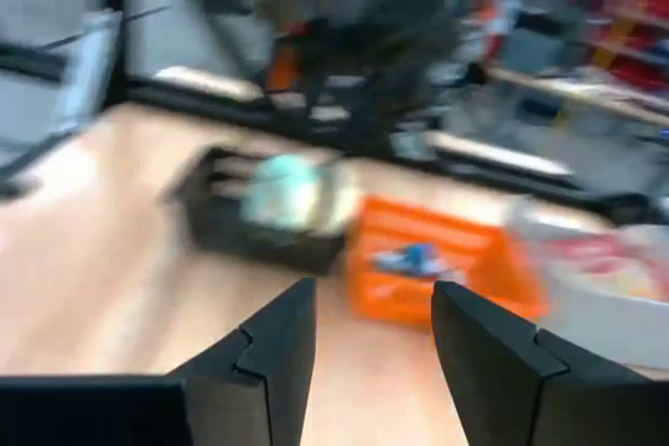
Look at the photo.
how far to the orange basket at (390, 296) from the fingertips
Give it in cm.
I estimate 19.7 centimeters.
